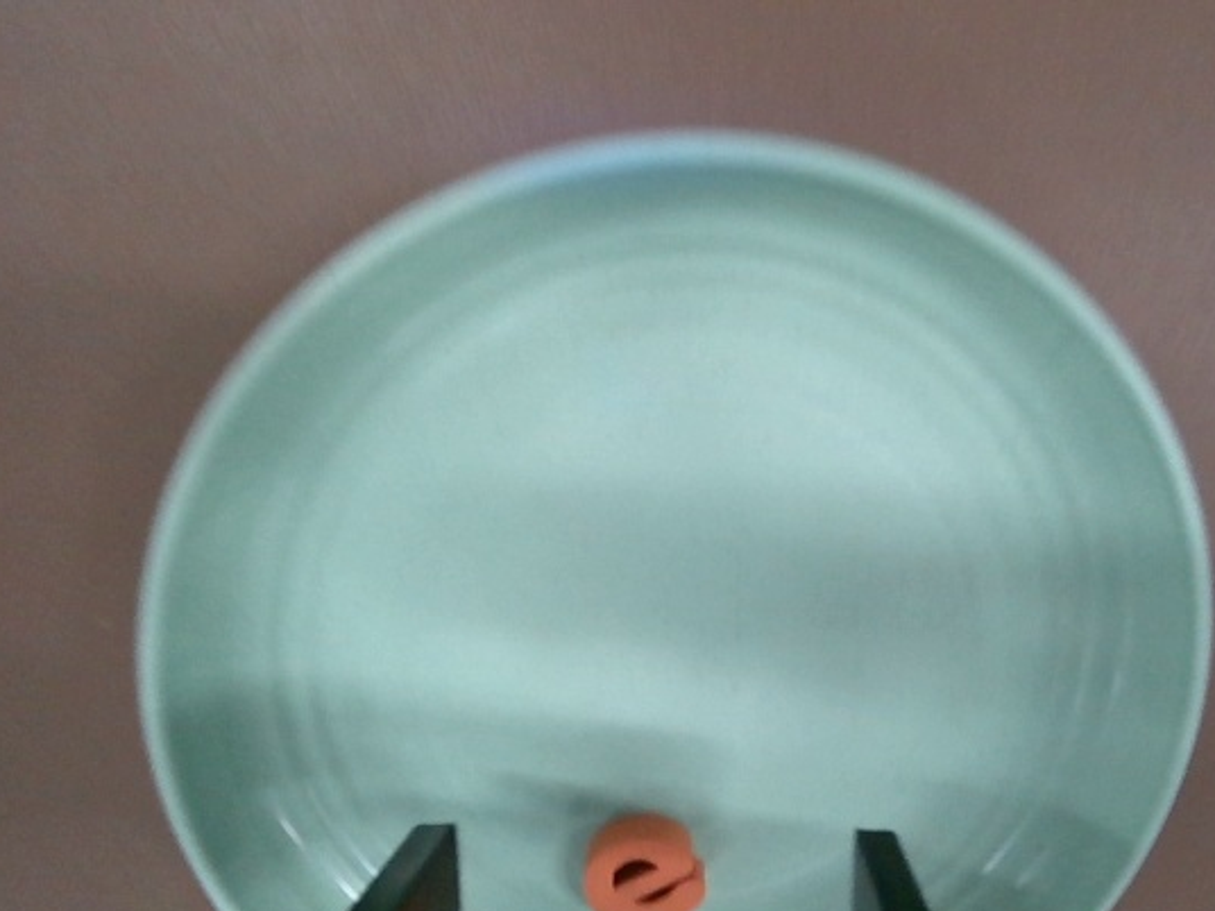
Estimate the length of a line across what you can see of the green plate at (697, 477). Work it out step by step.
Physical size ≈ 19.3 cm
Edge pixels: (141, 610), (1209, 610)
Apparent size = 1209 - 141 = 1068 px
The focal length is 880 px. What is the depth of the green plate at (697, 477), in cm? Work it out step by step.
Distance from the camera = focal length * physical size / apparent size = 880 * 19.3 / 1068 = 15.9 cm
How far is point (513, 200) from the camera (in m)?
0.140
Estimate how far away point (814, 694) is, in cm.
18.5
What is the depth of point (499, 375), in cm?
15.8
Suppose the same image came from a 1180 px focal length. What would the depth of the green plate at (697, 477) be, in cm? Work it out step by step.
Distance from the camera = focal length * physical size / apparent size = 1180 * 19.3 / 1068 = 21.3 cm
